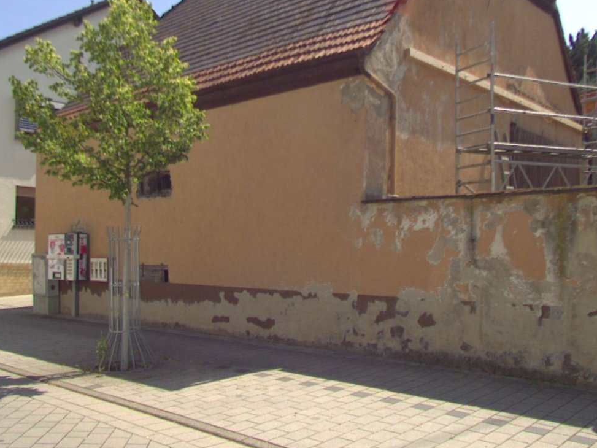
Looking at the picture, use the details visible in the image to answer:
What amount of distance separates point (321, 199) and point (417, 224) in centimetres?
164

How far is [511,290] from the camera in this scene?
733cm

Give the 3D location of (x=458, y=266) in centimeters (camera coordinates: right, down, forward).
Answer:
(198, 52, 776)

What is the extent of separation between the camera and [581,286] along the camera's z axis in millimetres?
6857

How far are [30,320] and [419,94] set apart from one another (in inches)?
358

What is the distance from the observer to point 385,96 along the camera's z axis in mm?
9158

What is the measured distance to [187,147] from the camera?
7817 millimetres

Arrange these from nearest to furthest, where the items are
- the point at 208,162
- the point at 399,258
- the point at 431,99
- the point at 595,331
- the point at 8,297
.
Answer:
the point at 595,331, the point at 399,258, the point at 431,99, the point at 208,162, the point at 8,297

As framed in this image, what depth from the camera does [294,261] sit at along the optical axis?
945cm

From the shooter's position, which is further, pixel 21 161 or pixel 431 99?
pixel 21 161

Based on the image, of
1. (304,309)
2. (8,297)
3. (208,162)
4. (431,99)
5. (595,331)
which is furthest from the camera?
(8,297)

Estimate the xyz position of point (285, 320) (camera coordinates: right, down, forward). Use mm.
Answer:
(-207, 1470, 9564)

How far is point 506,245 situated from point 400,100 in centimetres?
307

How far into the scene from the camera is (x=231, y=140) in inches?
411

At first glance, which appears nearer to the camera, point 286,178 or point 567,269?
point 567,269

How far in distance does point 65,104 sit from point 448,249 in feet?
54.1

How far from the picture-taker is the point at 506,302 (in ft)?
24.1

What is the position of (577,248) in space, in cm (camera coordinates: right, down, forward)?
(303, 26, 688)

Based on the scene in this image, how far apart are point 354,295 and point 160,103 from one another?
12.1 ft

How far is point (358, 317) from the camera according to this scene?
28.6 ft

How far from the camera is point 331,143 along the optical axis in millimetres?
9117

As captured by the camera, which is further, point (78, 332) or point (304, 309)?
point (78, 332)

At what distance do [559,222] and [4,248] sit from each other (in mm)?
16937
